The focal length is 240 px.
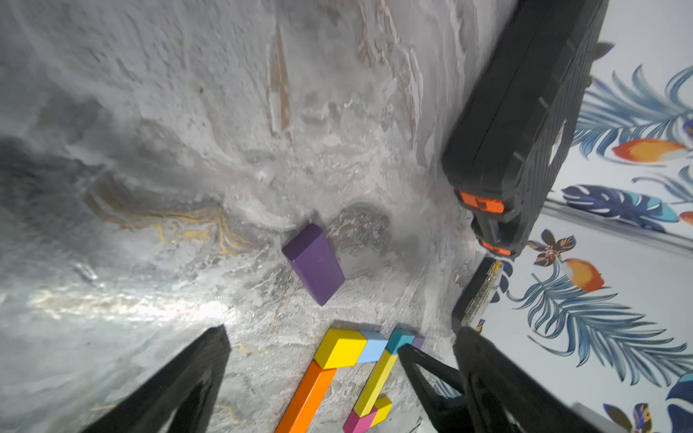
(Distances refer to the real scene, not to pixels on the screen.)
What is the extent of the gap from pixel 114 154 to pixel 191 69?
0.146 feet

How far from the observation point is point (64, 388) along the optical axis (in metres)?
0.108

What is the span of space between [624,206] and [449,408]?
0.751 meters

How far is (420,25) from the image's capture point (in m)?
0.192

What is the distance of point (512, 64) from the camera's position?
266 millimetres

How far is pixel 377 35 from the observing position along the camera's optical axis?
165mm

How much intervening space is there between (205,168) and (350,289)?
175mm

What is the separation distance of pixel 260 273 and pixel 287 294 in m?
0.034

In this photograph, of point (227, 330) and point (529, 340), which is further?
point (529, 340)

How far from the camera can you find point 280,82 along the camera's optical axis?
0.130m

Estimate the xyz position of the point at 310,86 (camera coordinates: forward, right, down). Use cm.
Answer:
(14.3, -1.8, -6.6)

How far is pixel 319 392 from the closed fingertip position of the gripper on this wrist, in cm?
18.5

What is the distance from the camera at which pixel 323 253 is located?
0.174 m

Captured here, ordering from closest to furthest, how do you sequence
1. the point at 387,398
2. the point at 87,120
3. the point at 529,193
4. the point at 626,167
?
the point at 87,120 → the point at 529,193 → the point at 387,398 → the point at 626,167

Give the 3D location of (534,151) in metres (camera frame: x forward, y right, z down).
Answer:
(0.255, 0.203, -0.053)

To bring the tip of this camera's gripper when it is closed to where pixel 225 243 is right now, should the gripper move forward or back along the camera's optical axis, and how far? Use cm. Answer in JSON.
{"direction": "forward", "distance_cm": 4.2}

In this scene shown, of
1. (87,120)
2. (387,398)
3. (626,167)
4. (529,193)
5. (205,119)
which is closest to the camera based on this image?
(87,120)

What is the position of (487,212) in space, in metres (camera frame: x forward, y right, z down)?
(0.319, 0.193, 0.008)

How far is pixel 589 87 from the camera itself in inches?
16.19

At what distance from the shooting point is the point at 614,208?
0.638 m

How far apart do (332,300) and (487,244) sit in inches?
15.51

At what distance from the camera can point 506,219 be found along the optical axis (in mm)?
314

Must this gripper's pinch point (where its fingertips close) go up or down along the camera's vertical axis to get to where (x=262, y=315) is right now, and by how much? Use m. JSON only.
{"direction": "down", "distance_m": 0.023}

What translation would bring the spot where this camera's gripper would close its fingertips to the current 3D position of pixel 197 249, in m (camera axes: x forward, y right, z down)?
(0.032, -0.076, -0.029)

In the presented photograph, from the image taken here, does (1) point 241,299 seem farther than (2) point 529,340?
No

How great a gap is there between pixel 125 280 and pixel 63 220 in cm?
3.3
